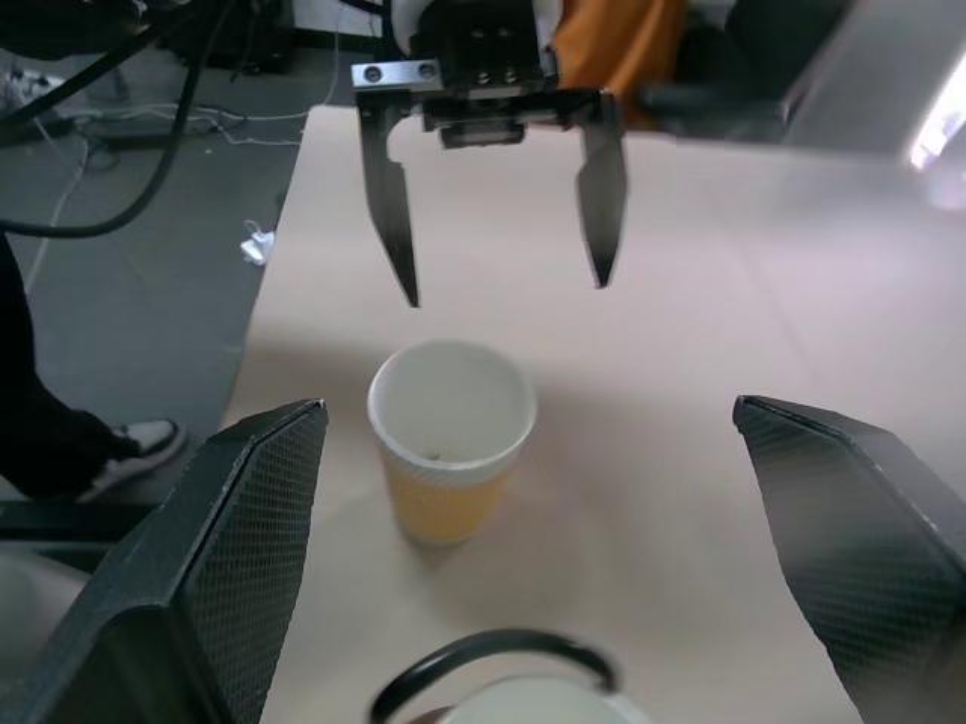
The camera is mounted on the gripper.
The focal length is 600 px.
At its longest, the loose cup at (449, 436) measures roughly 10 centimeters.
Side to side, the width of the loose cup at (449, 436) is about 7 centimeters.
